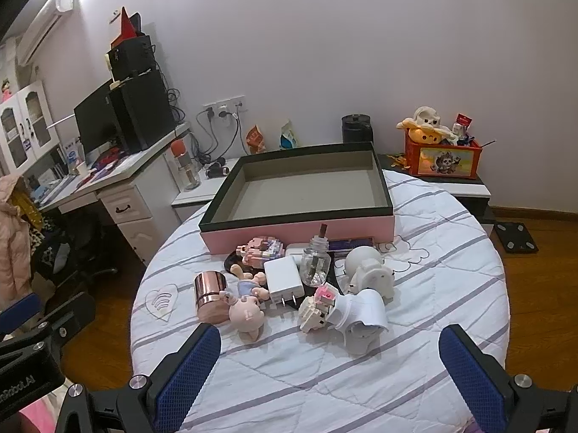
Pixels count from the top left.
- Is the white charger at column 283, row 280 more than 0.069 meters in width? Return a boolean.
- False
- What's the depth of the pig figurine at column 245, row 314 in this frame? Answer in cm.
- 26.5 centimeters
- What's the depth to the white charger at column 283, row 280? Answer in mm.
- 301 millimeters
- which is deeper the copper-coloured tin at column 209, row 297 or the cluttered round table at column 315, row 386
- The copper-coloured tin
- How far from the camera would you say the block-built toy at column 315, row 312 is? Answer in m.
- 0.262 meters
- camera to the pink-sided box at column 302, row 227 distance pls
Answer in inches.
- 13.9 inches
